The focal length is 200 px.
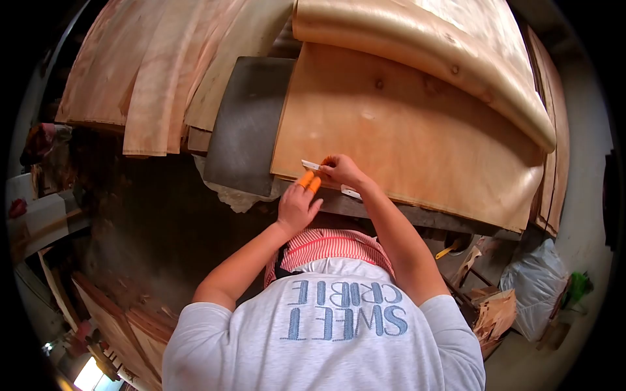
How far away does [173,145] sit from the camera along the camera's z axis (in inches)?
21.30

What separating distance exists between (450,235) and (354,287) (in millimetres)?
672

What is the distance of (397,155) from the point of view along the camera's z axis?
0.498 metres

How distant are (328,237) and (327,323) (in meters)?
0.258

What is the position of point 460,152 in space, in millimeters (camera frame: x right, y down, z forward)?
(472, -153, 499)

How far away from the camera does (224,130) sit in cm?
49.3

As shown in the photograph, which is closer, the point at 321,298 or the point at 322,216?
the point at 321,298

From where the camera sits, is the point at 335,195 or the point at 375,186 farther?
the point at 335,195

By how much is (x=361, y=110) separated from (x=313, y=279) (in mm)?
420

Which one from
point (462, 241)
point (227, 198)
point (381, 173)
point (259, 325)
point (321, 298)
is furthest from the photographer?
point (227, 198)

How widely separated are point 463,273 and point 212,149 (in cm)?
212.0

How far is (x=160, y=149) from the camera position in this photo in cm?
50.8

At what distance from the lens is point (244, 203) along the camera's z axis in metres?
1.149

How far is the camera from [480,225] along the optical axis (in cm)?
58.3

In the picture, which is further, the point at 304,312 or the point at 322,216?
the point at 322,216

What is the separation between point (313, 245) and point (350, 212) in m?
0.160

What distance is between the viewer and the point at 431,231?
0.744 m

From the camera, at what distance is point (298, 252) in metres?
0.420

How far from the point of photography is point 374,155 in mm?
495

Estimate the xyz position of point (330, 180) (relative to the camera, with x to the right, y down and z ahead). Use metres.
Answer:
(0.042, -0.049, 0.487)

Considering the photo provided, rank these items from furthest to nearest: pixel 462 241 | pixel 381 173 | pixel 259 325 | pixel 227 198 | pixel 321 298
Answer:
pixel 227 198
pixel 462 241
pixel 381 173
pixel 321 298
pixel 259 325

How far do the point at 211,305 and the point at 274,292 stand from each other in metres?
0.108

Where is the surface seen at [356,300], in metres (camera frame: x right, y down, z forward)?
(0.053, 0.121, 0.218)
